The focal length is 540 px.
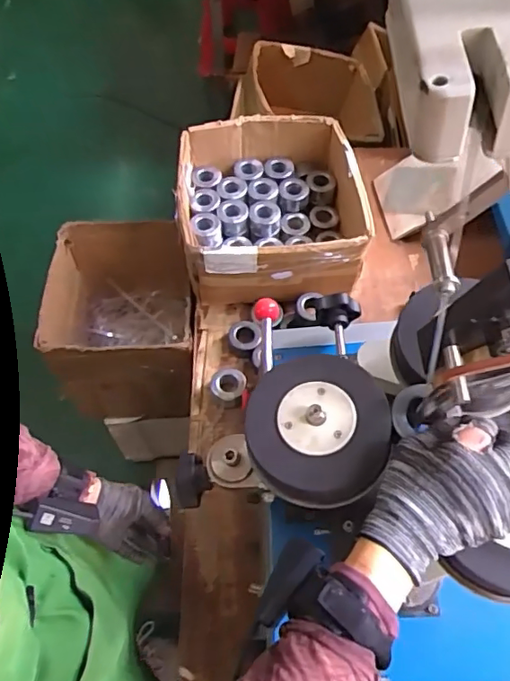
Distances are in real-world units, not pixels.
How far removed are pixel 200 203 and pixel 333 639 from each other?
88.9 centimetres

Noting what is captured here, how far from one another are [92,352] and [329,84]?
1.00 m

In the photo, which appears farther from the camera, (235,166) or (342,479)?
(235,166)

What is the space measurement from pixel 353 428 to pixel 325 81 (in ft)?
4.14

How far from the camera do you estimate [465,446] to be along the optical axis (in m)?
0.41

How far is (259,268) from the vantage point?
3.072ft

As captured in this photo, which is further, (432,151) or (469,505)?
(469,505)

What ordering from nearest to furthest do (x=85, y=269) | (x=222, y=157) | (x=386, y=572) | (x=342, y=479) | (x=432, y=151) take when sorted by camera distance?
1. (x=432, y=151)
2. (x=386, y=572)
3. (x=342, y=479)
4. (x=222, y=157)
5. (x=85, y=269)

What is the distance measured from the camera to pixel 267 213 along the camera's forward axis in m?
1.07

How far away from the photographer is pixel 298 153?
111.8cm

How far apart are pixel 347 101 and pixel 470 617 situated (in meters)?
1.30

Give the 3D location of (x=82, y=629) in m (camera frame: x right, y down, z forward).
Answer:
(-0.163, 0.272, 0.511)

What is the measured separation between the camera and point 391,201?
1.15m

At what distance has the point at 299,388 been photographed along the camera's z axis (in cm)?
51.1

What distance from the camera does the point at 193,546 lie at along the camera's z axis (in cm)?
83.7

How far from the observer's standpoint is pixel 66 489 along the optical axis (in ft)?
1.93

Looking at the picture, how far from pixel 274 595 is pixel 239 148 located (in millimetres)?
901

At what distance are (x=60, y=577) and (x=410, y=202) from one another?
3.035ft

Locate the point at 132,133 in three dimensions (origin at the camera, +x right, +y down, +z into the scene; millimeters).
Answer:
(-522, -881, 2314)

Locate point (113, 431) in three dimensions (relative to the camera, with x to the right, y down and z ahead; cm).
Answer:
(-34.6, 22.3, 132.8)

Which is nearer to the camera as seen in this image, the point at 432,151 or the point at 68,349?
the point at 432,151

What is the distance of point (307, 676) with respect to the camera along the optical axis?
34.7cm

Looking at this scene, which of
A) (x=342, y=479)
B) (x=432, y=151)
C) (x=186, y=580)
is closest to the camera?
(x=432, y=151)
